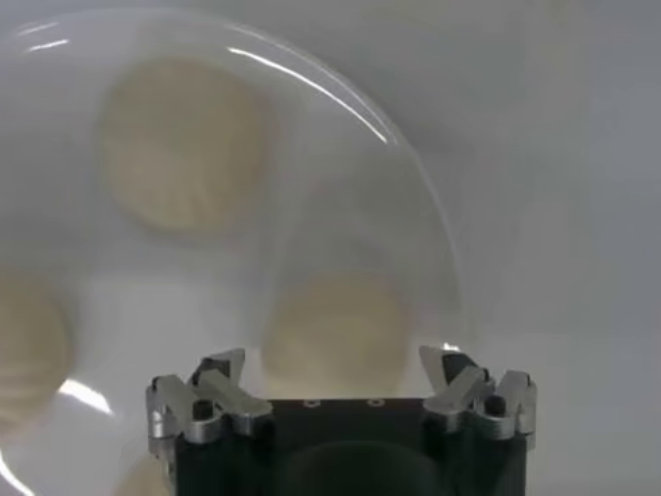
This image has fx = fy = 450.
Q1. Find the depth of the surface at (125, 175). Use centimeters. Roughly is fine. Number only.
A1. 22

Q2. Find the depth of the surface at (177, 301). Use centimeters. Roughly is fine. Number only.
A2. 23

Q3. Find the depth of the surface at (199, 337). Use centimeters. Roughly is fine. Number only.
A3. 23

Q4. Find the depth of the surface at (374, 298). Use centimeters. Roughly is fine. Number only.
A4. 26

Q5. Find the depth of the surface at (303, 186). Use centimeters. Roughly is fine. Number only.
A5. 24

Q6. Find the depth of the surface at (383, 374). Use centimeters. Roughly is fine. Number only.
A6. 26

